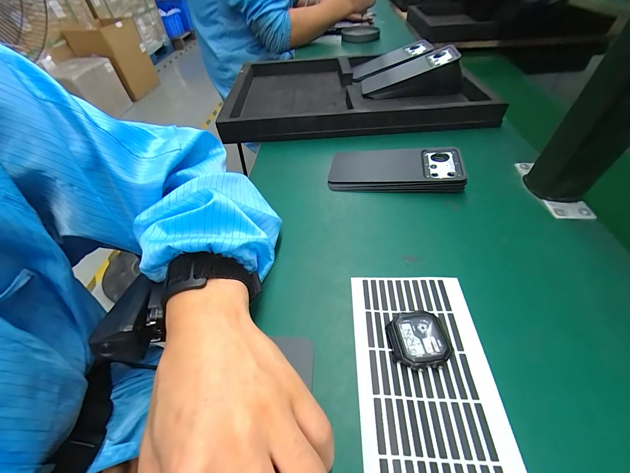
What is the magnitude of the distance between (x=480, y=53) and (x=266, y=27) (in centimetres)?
53.6

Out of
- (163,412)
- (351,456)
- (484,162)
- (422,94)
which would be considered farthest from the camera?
(422,94)

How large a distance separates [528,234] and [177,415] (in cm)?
32.1

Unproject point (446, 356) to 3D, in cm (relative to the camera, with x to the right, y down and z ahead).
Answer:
(9.2, 8.4, 18.8)

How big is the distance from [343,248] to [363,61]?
1.700 feet

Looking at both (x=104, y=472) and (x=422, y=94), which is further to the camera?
(x=422, y=94)

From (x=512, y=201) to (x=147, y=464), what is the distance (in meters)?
0.384

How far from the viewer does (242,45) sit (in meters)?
0.811

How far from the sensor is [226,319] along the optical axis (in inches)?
6.82

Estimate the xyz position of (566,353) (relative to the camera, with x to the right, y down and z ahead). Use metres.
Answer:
(0.187, 0.087, 0.201)

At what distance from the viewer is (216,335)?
0.533 feet

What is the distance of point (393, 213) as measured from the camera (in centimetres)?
30.3

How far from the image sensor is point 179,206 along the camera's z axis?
217 millimetres

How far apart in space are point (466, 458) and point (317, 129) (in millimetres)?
405

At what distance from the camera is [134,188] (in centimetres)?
22.2

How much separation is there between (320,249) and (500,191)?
224 mm

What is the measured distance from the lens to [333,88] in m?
0.550

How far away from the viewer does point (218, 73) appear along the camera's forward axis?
34.12 inches

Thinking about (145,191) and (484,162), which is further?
(484,162)

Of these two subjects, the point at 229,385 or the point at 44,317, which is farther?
the point at 44,317

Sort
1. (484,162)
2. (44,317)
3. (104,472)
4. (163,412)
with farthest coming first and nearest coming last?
(484,162) > (104,472) > (44,317) > (163,412)

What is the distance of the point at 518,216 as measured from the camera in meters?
0.284

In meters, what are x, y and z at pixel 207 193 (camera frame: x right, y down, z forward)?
(-0.086, -0.035, 0.215)
